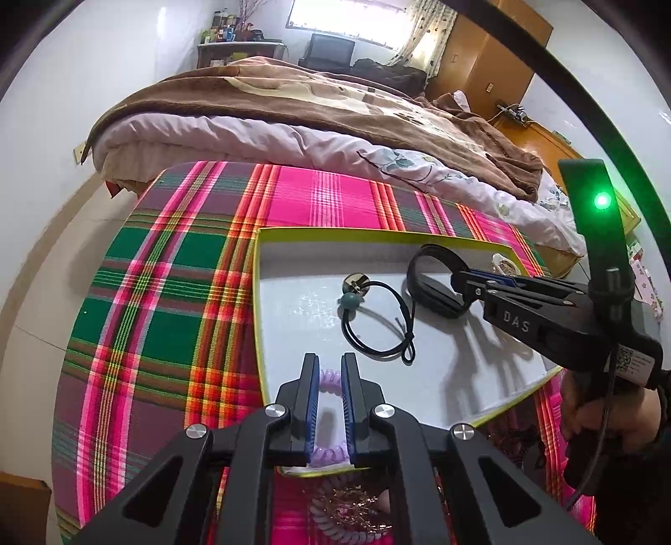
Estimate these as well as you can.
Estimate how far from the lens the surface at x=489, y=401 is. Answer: I'd say 0.163 meters.
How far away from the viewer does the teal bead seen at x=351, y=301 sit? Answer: 0.175 meters or so.
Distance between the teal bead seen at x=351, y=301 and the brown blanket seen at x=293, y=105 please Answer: About 0.691 meters.
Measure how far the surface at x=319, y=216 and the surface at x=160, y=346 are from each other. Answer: Close to 0.180 meters.
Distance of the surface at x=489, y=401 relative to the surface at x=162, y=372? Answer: Somewhere around 0.232 meters.
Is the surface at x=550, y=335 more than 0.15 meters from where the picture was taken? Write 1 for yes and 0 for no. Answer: 0
